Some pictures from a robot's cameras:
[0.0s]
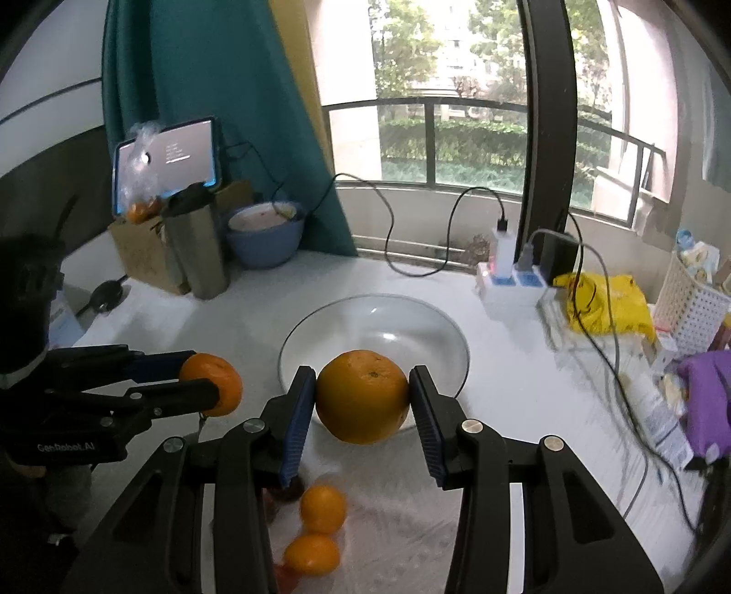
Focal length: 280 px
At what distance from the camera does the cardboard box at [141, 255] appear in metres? 0.393
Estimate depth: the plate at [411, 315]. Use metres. 0.305
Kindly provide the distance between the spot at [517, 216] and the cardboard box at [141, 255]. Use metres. 1.824
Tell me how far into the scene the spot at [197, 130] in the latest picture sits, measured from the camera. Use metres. 0.430
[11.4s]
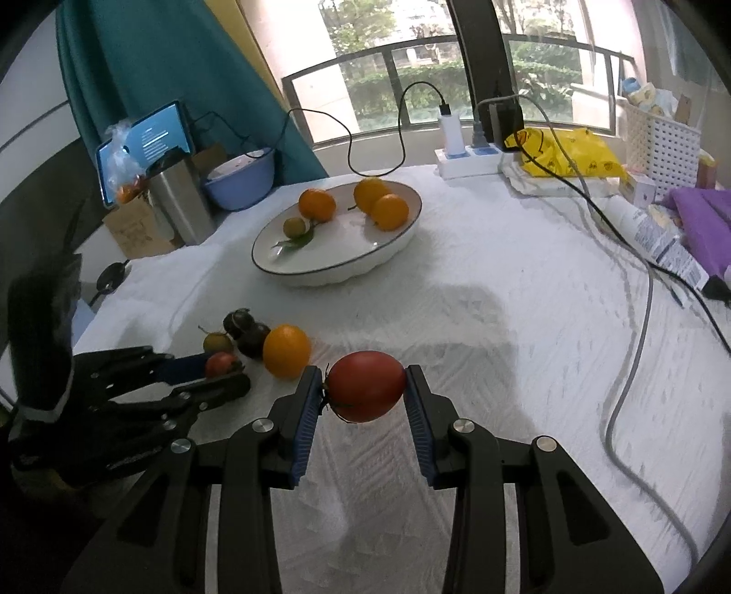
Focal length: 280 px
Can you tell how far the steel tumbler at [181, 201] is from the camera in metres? 0.365
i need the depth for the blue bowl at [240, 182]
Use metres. 0.422
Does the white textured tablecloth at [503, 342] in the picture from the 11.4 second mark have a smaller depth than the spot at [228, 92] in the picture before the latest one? Yes
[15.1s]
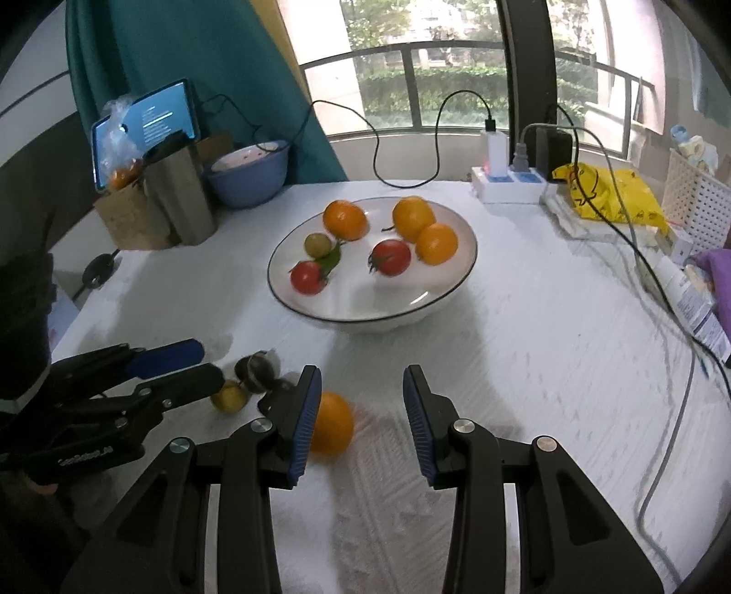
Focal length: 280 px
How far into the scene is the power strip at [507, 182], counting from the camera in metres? 0.288
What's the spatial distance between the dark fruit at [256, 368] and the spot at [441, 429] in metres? 0.132
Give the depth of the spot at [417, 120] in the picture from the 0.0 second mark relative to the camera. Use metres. 1.530
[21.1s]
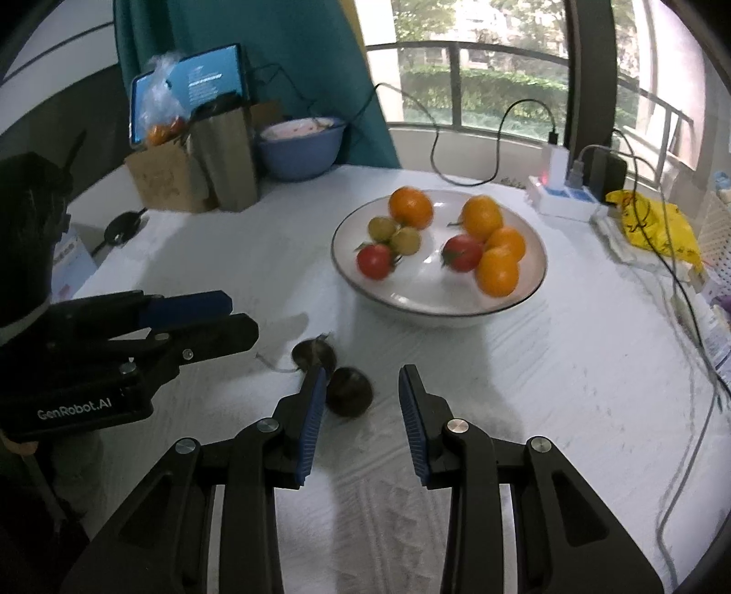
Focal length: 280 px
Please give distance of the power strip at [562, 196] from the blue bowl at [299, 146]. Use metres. 0.355
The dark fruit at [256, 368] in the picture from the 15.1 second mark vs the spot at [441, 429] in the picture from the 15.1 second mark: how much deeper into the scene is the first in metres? 0.093
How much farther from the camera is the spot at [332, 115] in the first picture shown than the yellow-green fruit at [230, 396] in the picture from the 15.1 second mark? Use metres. 1.567
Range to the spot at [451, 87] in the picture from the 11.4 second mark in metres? 1.360
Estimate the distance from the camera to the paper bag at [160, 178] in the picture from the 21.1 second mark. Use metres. 0.358
